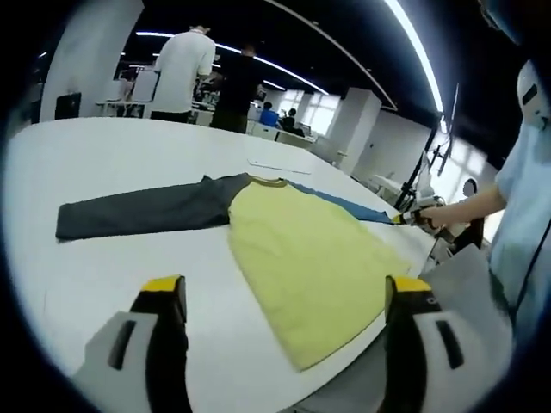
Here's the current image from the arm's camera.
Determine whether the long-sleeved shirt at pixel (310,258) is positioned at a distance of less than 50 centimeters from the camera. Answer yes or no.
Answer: yes
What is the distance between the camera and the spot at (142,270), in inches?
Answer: 5.7 inches
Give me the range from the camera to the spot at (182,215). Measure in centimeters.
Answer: 25.0 centimeters
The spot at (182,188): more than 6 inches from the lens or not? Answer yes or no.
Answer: yes
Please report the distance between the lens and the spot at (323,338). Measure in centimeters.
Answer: 15.7 centimeters
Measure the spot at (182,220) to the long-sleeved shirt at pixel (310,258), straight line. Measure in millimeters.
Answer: 206 millimeters
